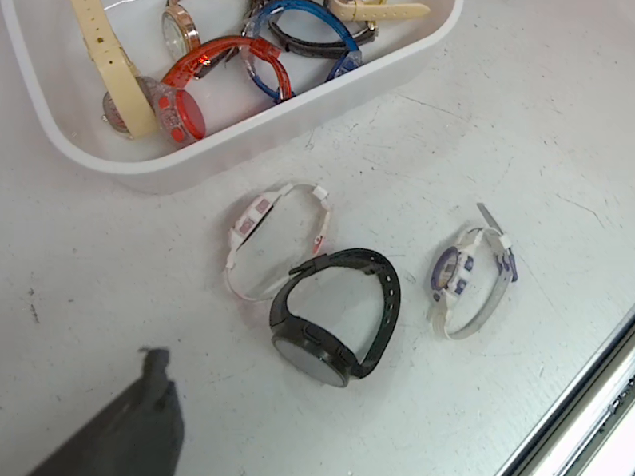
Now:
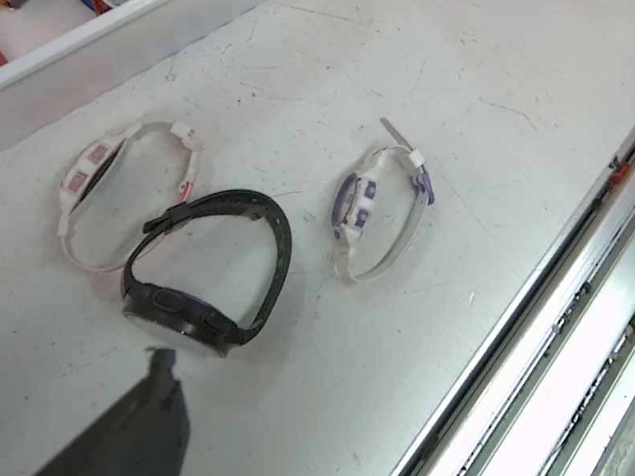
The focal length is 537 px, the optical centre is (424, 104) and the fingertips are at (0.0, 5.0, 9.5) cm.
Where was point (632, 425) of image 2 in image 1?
out of view
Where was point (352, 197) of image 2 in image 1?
[452, 268]
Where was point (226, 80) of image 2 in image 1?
[352, 153]
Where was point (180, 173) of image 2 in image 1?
[313, 227]
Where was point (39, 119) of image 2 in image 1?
[213, 170]
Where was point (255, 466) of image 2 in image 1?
out of view
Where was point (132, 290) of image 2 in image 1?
[287, 320]
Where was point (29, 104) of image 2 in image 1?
[215, 159]
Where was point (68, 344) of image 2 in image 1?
[218, 357]
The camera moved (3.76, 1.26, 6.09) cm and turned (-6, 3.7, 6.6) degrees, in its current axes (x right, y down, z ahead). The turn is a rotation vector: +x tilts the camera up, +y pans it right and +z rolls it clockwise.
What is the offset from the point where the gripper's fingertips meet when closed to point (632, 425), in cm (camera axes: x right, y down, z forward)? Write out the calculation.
Same point in image 1: out of view, so can't triangulate
Estimated depth ≈ 25.6 cm
Right of the camera ≈ 9.9 cm
Down from the camera ≈ 14.4 cm
Offset = (right, down, depth) − fingertips = (9.9, 14.4, 25.6) − (0.0, 5.0, 9.5) = (9.9, 9.4, 16.1) cm
Would the fingertips close on that exact spot? no
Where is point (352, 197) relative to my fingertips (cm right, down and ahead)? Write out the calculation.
Same point in image 1: (452, 268)
Lens distortion: small
With the camera's turn undone = (452, 268) rotated by (6, -3.7, -6.6) degrees = (432, 206)
Disparity in x = 432 − 352 = 80 px
Pixels from centre = 432 − 424 = 8 px
Depth = (focal length × move right − pixels from centre × move ahead) / disparity = (537 × 3.76 − 8 × 6.09) / 80 = (2019.12 − 48.72) / 80 = 1970.4 / 80 = 24.6 cm
Right of the camera ≈ -3.3 cm
Down from the camera ≈ 4.0 cm
Offset = (right, down, depth) − fingertips = (-3.3, 4.0, 24.6) − (0.0, 5.0, 9.5) = (-3.3, -1.0, 15.1) cm
Would the fingertips close on that exact spot? no
